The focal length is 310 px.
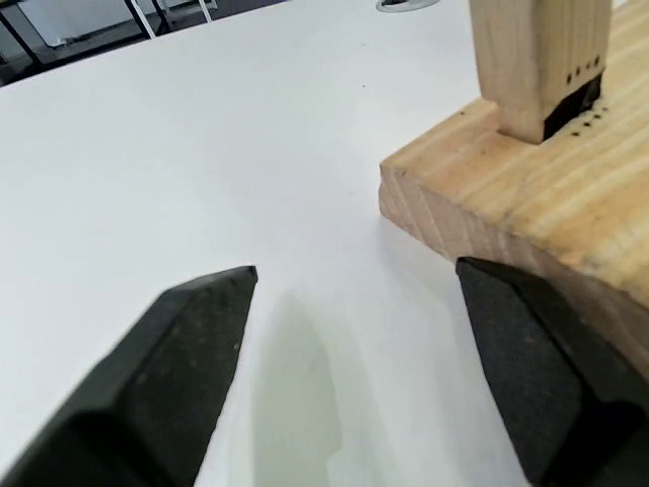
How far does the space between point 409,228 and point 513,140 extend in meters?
0.045

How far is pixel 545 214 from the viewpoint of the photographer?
8.1 centimetres

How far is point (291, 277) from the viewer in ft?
0.405

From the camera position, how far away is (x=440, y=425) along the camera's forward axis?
3.32 inches

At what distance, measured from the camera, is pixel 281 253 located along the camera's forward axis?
0.431ft

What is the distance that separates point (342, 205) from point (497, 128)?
6.7cm

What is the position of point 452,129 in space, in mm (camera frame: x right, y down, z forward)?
(44, -49, 117)

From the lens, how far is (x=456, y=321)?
0.101m

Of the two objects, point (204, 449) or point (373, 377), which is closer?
point (204, 449)

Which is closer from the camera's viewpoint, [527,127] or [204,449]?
[204,449]

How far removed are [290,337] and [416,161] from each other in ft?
0.254

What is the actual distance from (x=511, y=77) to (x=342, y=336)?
92mm

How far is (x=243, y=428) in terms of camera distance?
0.308 feet

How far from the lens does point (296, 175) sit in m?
0.161

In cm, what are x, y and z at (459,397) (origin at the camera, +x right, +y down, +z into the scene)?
(3.5, 3.9, 8.7)

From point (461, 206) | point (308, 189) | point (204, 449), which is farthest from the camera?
point (308, 189)

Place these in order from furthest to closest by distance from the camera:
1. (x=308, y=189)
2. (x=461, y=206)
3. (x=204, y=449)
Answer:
1. (x=308, y=189)
2. (x=461, y=206)
3. (x=204, y=449)

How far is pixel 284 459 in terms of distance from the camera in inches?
3.44

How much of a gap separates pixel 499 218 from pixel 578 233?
1.8cm

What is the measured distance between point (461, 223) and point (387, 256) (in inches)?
1.31

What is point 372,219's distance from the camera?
0.441 ft

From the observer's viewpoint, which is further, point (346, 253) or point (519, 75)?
point (346, 253)

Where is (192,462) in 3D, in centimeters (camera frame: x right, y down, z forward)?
(-2.9, 4.1, 6.2)
